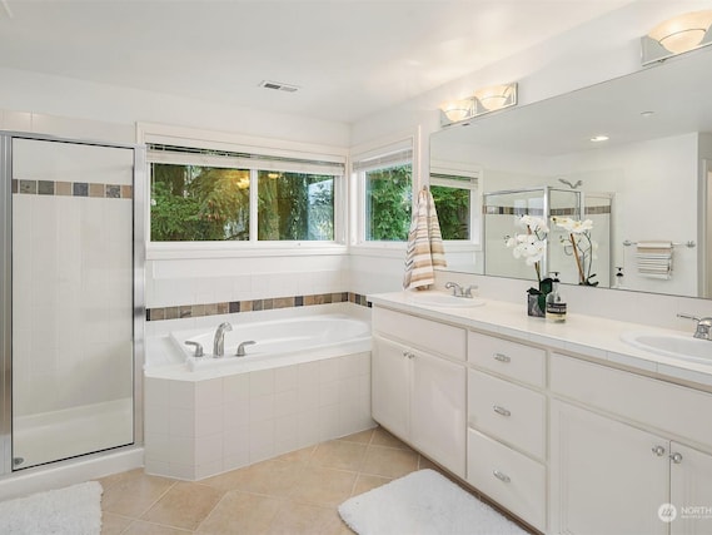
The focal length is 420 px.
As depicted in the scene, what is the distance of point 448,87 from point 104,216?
2.39 meters

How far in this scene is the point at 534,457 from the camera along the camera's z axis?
1.73m

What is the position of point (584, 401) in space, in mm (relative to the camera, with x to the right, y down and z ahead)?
(829, 485, 1548)

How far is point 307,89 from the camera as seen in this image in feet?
9.86

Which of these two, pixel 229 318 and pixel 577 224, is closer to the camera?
pixel 577 224

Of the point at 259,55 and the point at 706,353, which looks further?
the point at 259,55

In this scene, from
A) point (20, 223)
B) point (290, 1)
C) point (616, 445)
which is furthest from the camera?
point (20, 223)

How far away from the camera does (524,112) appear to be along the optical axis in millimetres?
2382

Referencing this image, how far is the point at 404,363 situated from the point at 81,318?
2.04m

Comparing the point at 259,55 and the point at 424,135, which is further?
the point at 424,135

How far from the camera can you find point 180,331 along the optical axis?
126 inches

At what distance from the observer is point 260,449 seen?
96.4 inches

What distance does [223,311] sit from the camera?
11.2 feet

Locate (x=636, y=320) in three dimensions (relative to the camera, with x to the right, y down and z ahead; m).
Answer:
(1.25, 0.23, 1.91)

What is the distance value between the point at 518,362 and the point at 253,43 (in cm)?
210

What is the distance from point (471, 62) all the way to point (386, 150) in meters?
1.06

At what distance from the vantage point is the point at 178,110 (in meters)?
3.15

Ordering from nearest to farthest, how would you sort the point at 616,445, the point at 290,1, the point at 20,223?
the point at 616,445 → the point at 290,1 → the point at 20,223

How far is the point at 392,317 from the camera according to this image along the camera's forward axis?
2603mm

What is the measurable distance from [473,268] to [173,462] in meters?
2.09

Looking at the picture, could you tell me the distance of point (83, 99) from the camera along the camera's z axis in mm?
2829

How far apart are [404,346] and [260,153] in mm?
2063

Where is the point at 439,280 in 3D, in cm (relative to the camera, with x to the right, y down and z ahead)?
(59, 9, 300)
